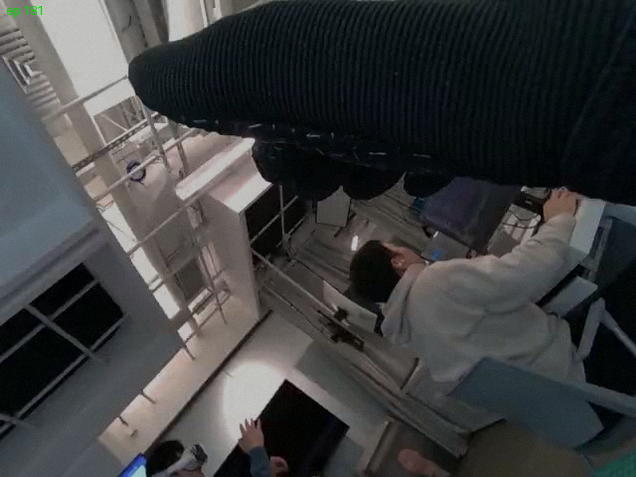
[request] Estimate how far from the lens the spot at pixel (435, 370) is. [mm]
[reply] 1119
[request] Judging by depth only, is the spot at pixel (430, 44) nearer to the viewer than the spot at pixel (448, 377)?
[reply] yes
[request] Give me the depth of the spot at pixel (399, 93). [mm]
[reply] 64
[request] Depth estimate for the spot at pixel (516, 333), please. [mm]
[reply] 1035
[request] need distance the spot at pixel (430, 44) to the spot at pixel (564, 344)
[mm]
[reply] 1211
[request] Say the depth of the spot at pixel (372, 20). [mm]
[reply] 65
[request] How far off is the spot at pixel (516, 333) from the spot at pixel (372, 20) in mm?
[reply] 1132
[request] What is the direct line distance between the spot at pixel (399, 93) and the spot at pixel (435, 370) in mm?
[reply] 1172
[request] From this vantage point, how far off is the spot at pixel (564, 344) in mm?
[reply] 1045
